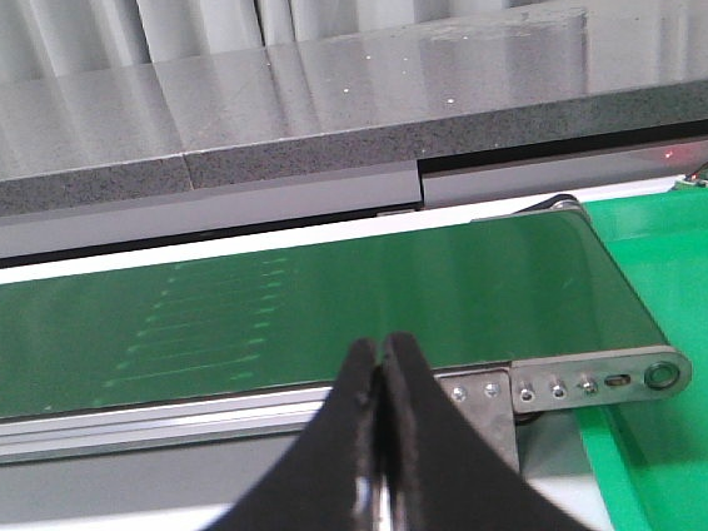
Measured left/right from the fingertips, the green tray near (x=689, y=461) sits 6 inches to the right.
Counting only the direction the gripper points, the green tray near (x=689, y=461) is ahead of the jaw tips by 6 inches.
